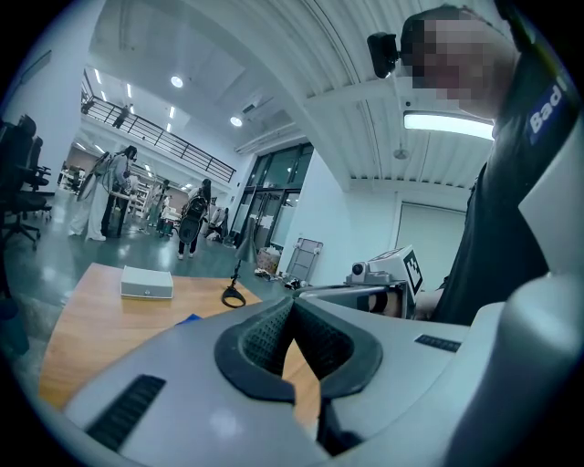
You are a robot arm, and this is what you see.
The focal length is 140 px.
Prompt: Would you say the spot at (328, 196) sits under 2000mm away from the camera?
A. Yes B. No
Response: B

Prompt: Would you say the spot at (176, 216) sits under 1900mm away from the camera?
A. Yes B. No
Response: B

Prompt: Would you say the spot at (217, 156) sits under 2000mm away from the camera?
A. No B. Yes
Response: A

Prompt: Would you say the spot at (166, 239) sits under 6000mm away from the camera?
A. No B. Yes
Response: B

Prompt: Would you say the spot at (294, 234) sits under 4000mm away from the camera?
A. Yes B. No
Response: A

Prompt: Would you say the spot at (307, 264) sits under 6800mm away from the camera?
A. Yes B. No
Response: A

